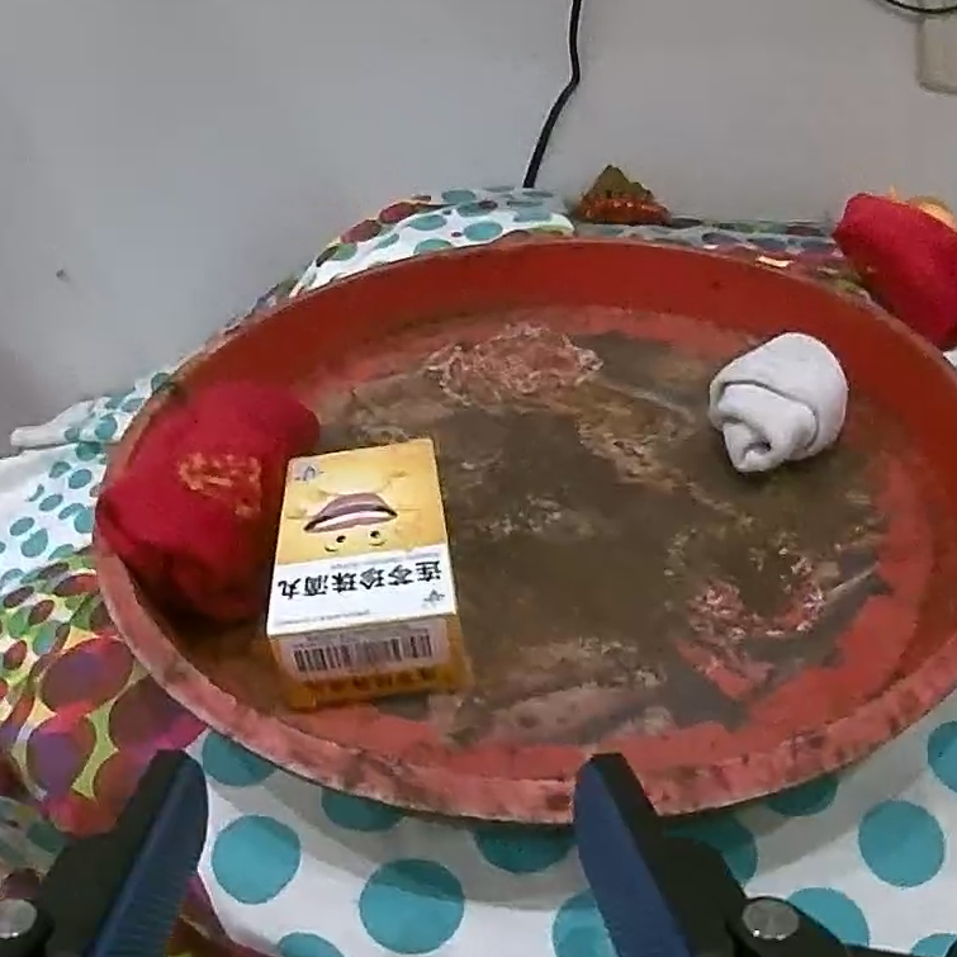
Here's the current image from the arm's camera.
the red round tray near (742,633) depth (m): 0.21
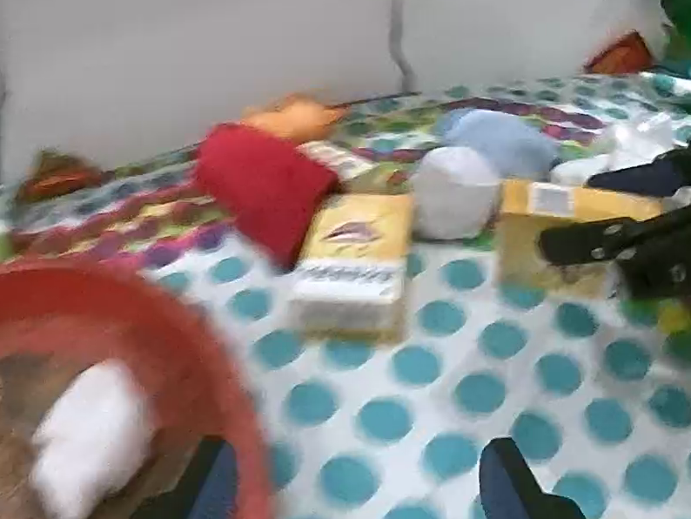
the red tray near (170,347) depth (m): 0.26
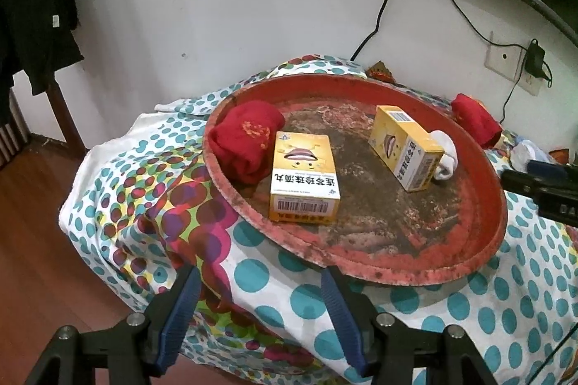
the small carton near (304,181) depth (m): 0.19
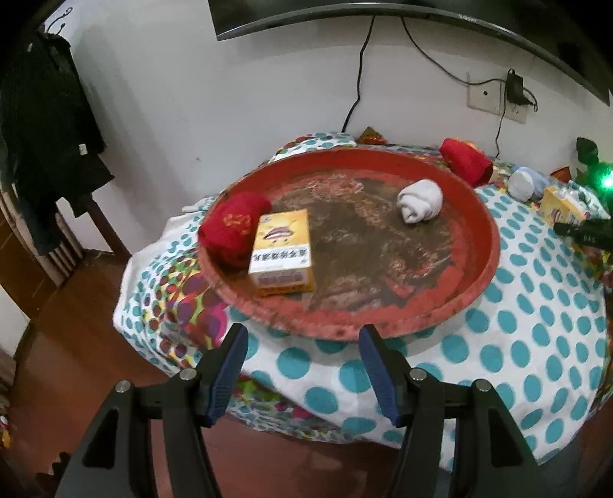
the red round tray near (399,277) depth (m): 0.20
